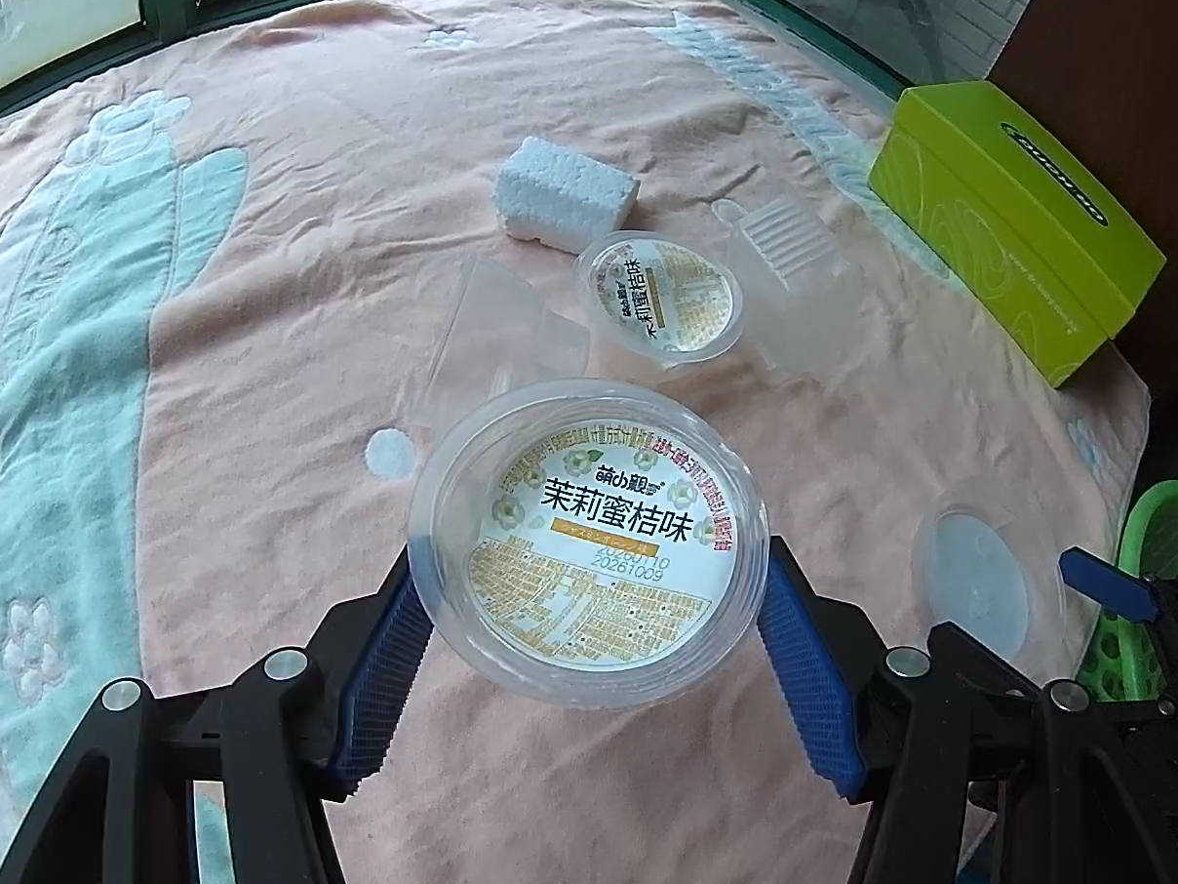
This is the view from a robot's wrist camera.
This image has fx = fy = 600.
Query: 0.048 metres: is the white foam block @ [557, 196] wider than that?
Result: yes
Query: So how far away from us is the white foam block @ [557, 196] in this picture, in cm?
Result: about 27.3 centimetres
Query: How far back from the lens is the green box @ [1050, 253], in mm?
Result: about 281 millimetres
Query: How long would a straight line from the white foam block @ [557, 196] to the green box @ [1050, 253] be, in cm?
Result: about 29.8 centimetres
